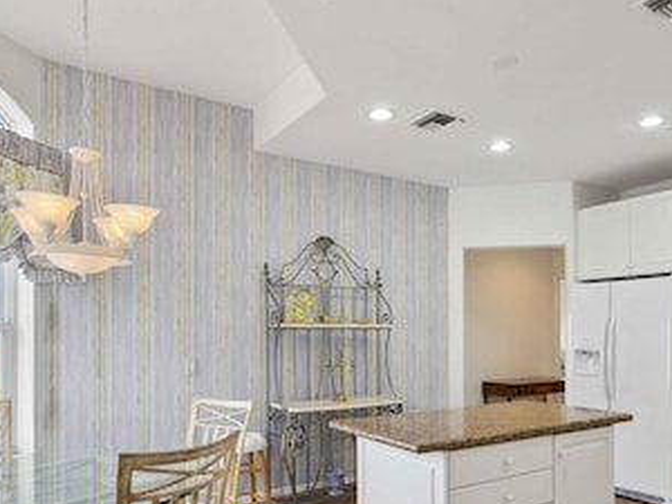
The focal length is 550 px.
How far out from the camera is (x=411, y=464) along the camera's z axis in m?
2.06

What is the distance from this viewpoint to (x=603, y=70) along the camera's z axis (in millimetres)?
2713

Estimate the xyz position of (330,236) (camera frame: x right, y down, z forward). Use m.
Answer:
(-0.02, -0.09, 4.40)

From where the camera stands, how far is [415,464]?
2.03 m

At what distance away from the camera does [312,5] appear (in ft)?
7.58

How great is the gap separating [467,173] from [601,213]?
110cm

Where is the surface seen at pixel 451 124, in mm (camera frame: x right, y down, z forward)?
(729, -751, 3454)

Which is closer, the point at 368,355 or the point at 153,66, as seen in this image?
the point at 153,66

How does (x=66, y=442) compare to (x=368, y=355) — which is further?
(x=368, y=355)

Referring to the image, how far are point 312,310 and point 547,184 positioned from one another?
7.24 ft

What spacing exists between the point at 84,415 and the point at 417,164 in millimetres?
2874

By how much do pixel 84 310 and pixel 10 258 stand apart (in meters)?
0.50

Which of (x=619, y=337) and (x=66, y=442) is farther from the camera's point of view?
(x=619, y=337)

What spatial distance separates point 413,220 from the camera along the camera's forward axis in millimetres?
4753

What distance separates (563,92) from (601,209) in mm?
1627

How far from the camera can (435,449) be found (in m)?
1.88

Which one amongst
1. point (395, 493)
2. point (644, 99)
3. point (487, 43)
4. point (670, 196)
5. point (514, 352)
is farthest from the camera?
point (514, 352)

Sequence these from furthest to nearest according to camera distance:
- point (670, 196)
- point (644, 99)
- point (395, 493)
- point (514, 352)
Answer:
1. point (514, 352)
2. point (670, 196)
3. point (644, 99)
4. point (395, 493)

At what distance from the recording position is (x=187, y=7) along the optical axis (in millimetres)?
2876

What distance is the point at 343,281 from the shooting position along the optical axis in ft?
14.6

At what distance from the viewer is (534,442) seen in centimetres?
213

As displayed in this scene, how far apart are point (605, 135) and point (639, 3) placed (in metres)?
1.48

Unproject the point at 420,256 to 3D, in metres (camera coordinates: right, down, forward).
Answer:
(0.75, 0.07, 4.74)
